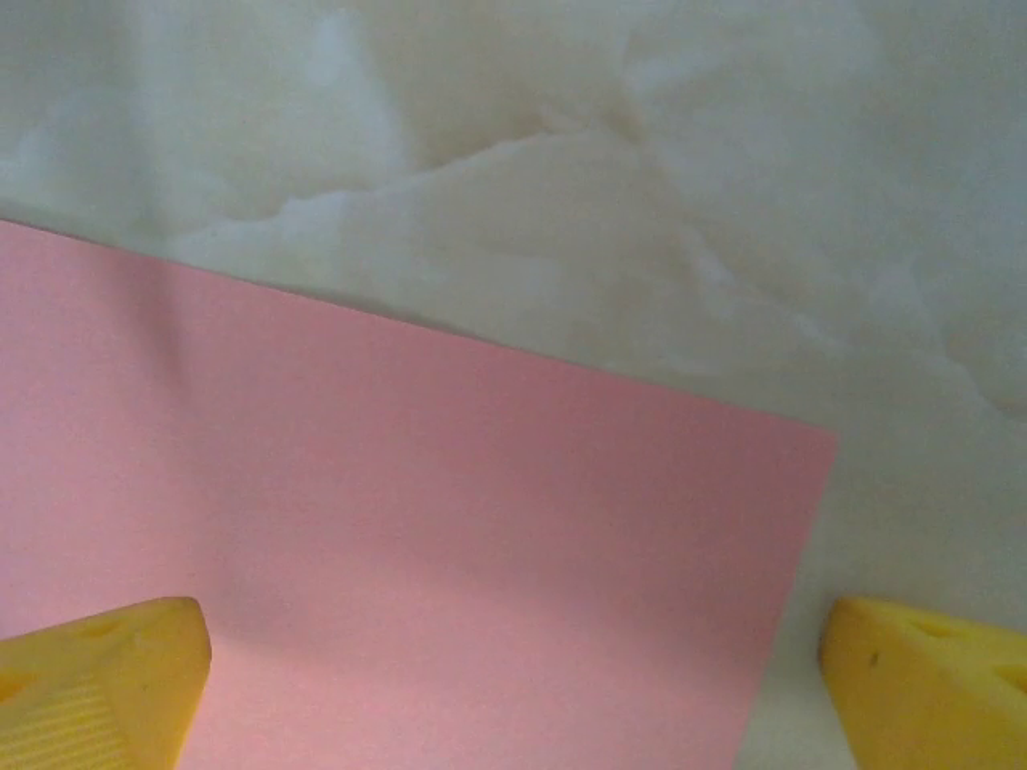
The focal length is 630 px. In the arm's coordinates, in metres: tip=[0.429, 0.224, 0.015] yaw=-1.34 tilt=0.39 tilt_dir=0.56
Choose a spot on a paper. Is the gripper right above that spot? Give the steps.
Paper: at (469, 554)
Going straight down, the gripper lands at: (521, 616)
Gap right in the picture ≈ -0.009 m
Gap up in the picture ≈ 0.009 m
Picture right, in the arm's axes = (cos(yaw), sin(yaw)) = (cos(-1.34), sin(-1.34)) = (0.229, -0.973)
Picture up, in the arm's axes = (-sin(yaw), cos(yaw)) = (0.973, 0.229)
Move = gap right × picture right + gap up × picture up = -0.009 × (0.229, -0.973) + 0.009 × (0.973, 0.229) = (0.007, 0.011) m
New position = tip + move = (0.429, 0.224) + (0.007, 0.011) = (0.436, 0.235) m
Distance to move = √(0.007² + 0.011²) = 0.013 m
Lined up (within 0.02 m)? 0.013 < 0.02, so yes
